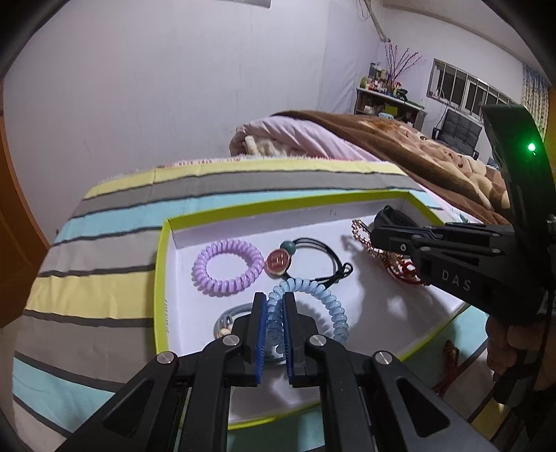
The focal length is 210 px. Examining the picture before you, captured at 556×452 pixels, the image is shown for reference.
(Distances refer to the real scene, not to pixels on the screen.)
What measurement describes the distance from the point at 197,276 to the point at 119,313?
2.89 inches

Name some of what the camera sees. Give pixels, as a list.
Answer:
- light-blue spiral hair tie (323, 306)

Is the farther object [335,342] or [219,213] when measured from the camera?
[219,213]

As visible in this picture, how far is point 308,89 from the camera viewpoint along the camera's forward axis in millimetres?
1370

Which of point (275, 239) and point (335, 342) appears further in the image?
point (275, 239)

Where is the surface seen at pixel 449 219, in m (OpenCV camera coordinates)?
(0.280, -0.038, 0.257)

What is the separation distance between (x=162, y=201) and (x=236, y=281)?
154 millimetres

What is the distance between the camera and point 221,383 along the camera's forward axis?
55mm

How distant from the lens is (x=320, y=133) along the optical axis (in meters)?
0.49

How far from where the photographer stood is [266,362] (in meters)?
0.12

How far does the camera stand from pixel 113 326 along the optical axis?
0.12m

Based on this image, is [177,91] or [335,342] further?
[177,91]

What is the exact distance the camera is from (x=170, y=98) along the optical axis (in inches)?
31.85

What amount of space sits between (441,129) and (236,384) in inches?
105.35

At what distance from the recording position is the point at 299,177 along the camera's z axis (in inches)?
11.36

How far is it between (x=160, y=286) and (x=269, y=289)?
0.254ft

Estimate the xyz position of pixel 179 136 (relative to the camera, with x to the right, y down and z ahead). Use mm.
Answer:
(-531, -585, 984)

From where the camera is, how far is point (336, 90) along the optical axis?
1574 millimetres
